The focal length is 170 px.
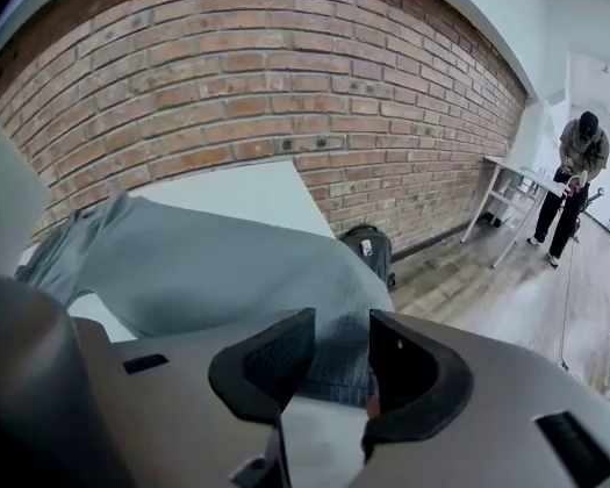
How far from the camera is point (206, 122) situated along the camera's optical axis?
1.243 ft

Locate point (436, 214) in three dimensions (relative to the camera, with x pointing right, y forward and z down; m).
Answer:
(0.852, 0.934, -0.184)

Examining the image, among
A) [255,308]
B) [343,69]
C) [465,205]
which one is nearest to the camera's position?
[255,308]

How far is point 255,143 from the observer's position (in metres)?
0.450

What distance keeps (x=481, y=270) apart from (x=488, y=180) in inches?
31.35

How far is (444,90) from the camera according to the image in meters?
0.426

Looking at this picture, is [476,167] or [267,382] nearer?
[267,382]

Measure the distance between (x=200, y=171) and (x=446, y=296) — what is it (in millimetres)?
1371

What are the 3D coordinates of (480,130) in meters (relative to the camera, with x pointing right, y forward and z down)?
(1.034, 0.598, -0.681)

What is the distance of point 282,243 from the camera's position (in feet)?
0.584

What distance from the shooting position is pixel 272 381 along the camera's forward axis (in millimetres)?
74

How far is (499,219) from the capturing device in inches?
46.14

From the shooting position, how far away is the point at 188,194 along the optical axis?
0.314 metres

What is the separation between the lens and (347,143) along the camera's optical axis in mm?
516

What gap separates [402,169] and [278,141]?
53.4 cm

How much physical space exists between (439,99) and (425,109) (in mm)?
107

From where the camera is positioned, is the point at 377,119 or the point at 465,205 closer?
the point at 377,119

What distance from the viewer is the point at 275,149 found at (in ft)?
1.558

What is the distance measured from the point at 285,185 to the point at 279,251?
0.587 ft

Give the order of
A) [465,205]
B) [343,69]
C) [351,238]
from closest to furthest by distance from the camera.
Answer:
[343,69] < [351,238] < [465,205]

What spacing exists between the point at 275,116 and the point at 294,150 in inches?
4.42

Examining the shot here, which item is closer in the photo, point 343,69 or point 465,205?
point 343,69

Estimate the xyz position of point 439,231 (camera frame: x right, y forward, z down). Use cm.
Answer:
(102.3, 109.5, -7.8)
